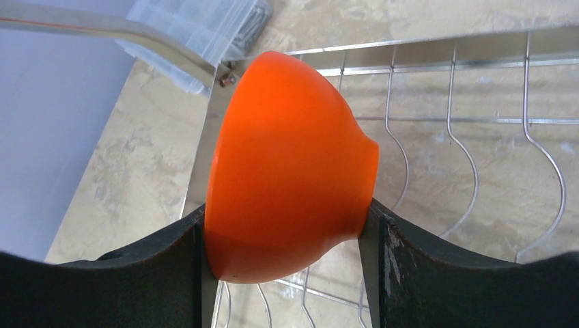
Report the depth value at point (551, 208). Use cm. Somewhere near 18.9 centimeters.
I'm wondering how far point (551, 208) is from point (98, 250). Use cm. Just about 47.2 centimeters.
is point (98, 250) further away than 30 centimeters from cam Yes
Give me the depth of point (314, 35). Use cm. It's about 30.7 centimeters away.
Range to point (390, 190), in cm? The camera is 23.7 centimeters from point (390, 190).
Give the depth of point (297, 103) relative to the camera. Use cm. It's 10.2 centimeters away.
